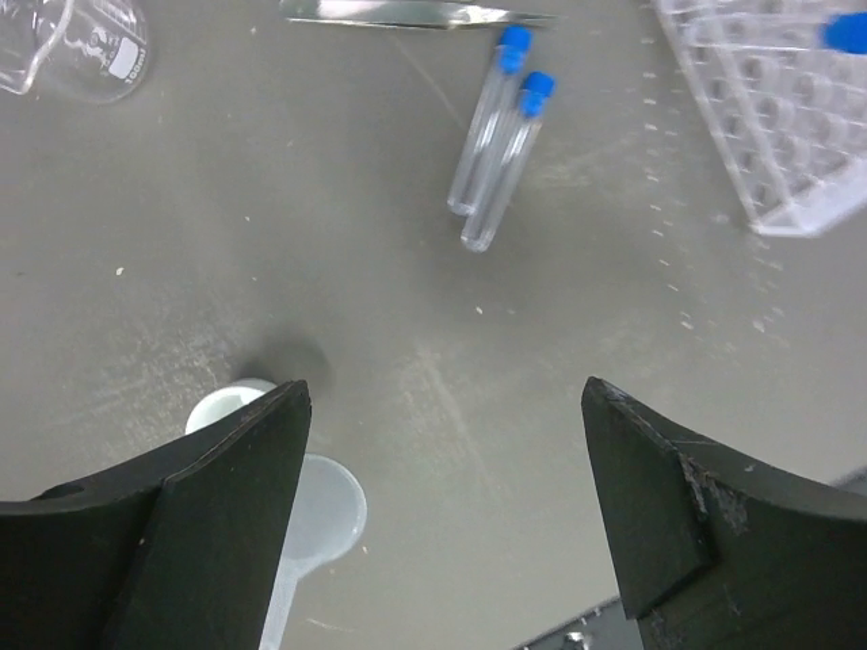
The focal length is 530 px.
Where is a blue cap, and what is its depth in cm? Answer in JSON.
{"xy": [539, 84], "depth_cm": 23.7}
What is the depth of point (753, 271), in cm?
27.7
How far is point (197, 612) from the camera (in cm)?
8.4
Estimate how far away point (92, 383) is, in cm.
25.0
